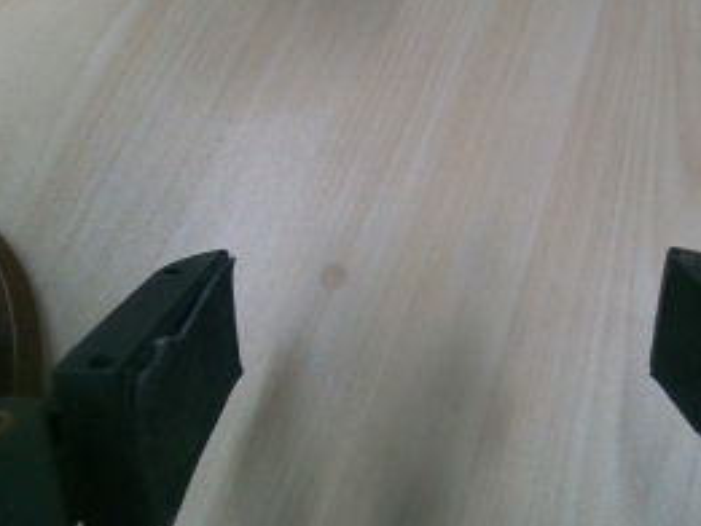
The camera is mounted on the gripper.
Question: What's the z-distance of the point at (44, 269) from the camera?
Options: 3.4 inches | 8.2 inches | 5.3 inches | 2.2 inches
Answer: 5.3 inches

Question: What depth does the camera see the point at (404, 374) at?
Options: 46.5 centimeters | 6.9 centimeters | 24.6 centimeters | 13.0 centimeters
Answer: 13.0 centimeters

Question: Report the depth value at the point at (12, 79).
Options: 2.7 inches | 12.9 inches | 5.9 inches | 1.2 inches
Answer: 5.9 inches

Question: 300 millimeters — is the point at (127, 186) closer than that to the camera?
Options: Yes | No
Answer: Yes

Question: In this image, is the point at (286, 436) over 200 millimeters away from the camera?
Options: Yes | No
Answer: No

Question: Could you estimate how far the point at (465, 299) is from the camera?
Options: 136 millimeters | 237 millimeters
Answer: 136 millimeters

